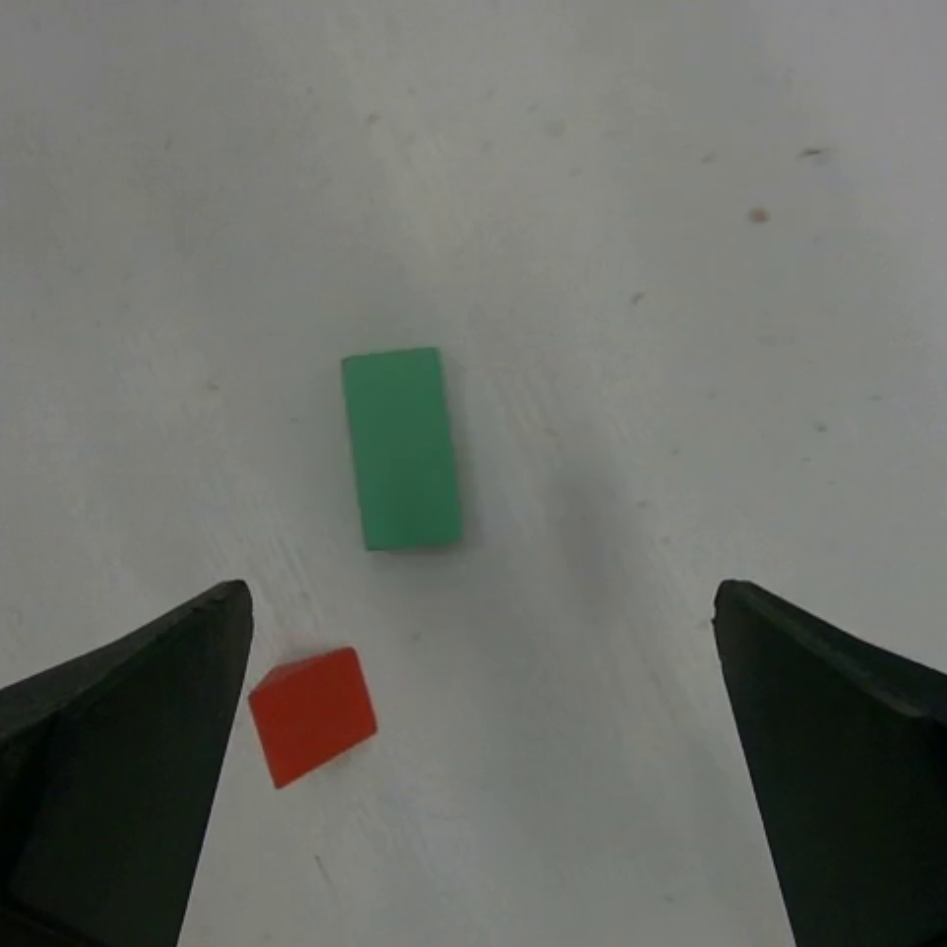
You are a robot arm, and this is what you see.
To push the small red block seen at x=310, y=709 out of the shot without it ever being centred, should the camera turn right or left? right
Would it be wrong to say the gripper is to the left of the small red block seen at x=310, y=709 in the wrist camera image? yes
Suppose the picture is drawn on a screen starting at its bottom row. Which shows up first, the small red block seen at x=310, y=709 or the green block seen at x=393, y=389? the small red block
